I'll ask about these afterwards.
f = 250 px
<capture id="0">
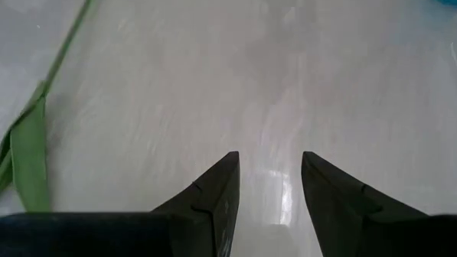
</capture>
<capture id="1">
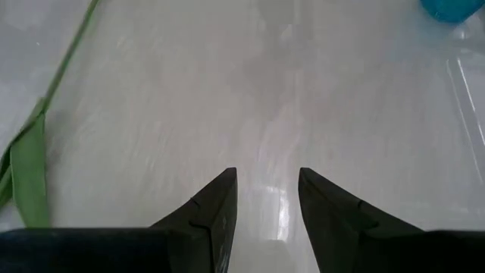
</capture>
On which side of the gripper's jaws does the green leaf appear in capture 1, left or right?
Left

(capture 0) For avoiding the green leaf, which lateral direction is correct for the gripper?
Right

